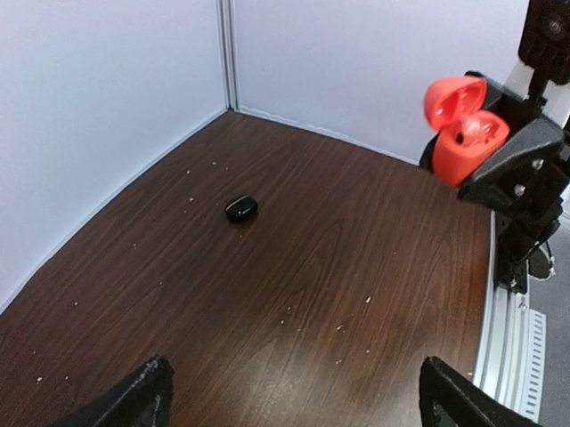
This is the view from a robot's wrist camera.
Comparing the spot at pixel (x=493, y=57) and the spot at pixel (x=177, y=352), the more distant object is the spot at pixel (x=493, y=57).
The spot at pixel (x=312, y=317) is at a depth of 38.9 cm.
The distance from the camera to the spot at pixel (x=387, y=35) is 51.6 cm.
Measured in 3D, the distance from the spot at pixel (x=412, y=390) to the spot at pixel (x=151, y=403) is 34.5 cm.
